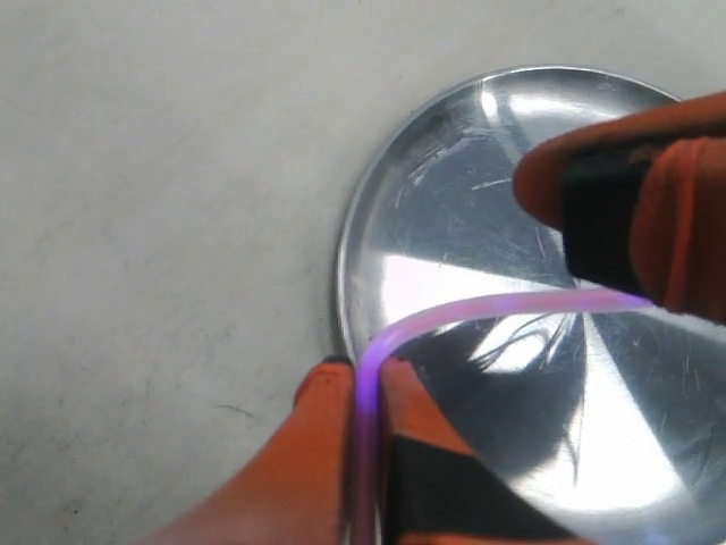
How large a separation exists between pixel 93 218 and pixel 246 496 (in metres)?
0.250

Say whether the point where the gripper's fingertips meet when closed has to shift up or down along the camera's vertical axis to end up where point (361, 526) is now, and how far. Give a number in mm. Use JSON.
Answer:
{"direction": "down", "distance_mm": 21}

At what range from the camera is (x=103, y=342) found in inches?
10.45

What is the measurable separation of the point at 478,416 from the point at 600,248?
186 mm

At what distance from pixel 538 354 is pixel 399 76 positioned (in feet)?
0.572

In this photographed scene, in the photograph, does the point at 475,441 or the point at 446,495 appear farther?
the point at 475,441

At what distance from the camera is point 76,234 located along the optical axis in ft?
0.914

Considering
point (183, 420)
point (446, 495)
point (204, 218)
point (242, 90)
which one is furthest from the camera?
point (242, 90)

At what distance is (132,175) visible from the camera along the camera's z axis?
291 millimetres

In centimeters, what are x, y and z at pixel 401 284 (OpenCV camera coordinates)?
(2.0, 2.0, 29.2)

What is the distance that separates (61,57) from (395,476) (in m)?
0.315

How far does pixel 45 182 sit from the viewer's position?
11.21 inches

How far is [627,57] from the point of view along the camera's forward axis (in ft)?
1.152

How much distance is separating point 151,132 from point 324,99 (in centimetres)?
9.6

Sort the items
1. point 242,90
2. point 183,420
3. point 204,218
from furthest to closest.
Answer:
point 242,90
point 204,218
point 183,420

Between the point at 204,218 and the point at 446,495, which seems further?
the point at 204,218

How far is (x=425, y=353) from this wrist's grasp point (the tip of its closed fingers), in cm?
16.9

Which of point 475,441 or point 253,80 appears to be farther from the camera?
point 253,80

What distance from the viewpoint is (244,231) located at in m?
0.289

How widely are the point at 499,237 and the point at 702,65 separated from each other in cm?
18.2

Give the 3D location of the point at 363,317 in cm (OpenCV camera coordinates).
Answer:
(0.1, 3.6, 28.1)

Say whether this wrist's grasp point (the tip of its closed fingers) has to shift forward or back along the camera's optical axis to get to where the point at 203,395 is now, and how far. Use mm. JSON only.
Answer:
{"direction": "forward", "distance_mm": 144}

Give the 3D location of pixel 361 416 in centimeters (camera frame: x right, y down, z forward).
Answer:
(0.0, 3.2, 10.5)

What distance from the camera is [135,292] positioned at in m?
0.274

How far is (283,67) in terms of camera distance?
320 millimetres

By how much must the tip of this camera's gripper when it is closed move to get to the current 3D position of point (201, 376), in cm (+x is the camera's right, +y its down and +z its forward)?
(-7.8, 3.0, 14.6)

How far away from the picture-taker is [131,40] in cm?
31.4
